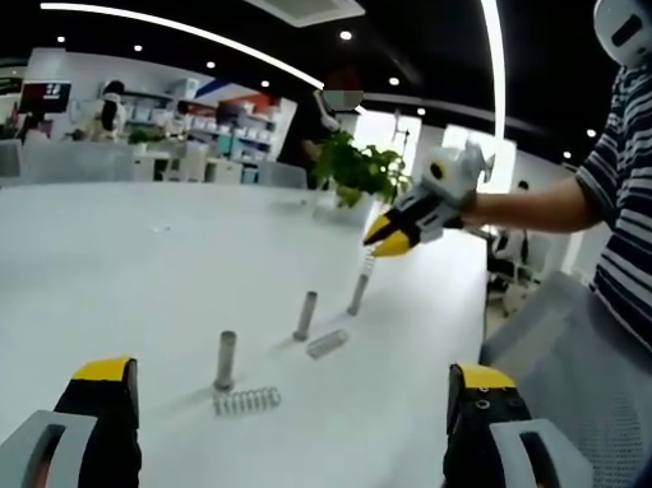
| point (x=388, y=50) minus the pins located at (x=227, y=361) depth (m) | 2.921 |
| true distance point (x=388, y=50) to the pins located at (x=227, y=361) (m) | 4.222 |
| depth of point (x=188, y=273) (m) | 0.357 |
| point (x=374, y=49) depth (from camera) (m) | 3.185 |
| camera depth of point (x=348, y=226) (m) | 0.949 |
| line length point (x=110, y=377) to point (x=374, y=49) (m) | 4.344 |
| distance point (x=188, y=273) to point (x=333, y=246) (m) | 0.379 |
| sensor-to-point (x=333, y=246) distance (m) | 0.665 |
